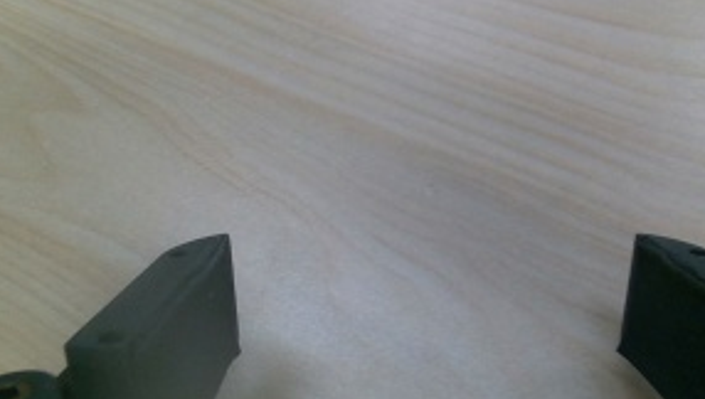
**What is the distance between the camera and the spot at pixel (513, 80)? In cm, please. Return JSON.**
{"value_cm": 14.7}

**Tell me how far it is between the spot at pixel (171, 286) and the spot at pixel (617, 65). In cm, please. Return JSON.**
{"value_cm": 13.1}

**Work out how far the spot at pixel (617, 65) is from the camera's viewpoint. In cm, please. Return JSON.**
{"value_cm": 14.5}

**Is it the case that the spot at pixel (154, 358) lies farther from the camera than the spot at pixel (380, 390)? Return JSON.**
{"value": false}

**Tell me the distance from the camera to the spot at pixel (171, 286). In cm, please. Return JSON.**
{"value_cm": 7.2}

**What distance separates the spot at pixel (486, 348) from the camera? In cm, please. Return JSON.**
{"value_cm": 10.7}

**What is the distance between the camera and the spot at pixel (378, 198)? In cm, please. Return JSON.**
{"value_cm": 13.1}

